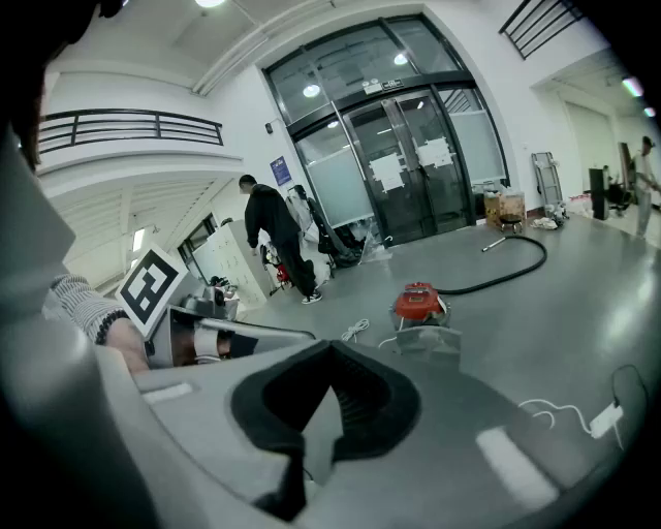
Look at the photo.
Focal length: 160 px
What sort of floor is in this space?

A smooth, shiny grey floor

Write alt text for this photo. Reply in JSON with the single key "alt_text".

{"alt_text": "Wide-angle view past a gripper of a person in dark clothes, a red machine with a black hose, and tall glass doors"}

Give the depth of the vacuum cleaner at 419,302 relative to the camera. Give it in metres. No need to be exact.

0.7

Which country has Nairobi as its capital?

Kenya

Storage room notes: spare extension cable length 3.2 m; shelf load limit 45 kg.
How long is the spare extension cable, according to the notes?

The spare extension cable is 3.2 m long.

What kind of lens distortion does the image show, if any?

Strong fisheye distortion

